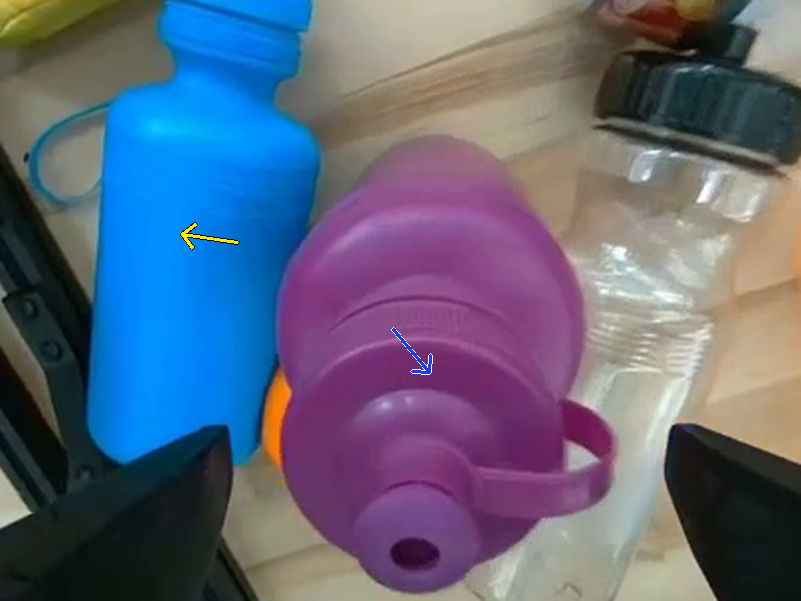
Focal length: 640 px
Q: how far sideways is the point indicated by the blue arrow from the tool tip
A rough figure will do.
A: left by 5 millimetres
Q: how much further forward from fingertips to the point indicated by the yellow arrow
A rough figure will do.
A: 111 millimetres
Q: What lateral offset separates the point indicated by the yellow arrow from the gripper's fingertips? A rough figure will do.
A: left by 80 millimetres
